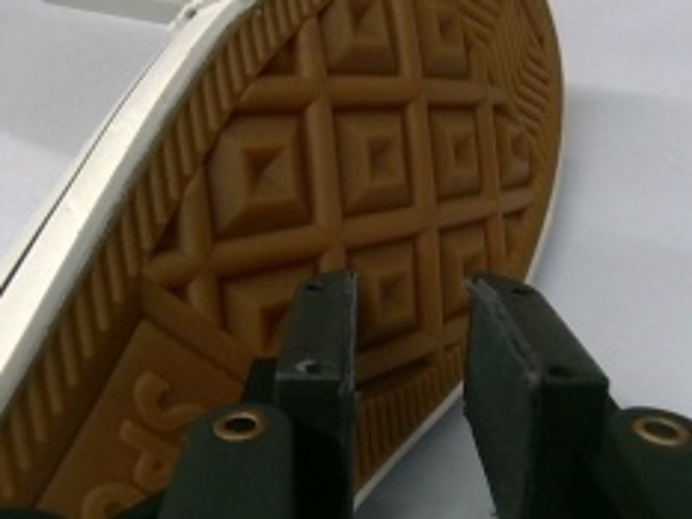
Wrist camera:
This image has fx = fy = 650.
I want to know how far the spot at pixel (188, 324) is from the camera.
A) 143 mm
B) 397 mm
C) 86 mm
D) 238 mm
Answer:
C
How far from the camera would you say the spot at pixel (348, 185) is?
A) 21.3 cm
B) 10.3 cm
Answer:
B
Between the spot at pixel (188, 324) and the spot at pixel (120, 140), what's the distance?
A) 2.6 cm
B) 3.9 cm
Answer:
A
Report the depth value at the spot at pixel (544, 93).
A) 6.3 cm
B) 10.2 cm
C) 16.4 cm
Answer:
C
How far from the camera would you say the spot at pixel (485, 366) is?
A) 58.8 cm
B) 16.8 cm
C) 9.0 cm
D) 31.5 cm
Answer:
C
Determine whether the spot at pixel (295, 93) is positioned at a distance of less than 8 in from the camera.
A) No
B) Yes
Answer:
B
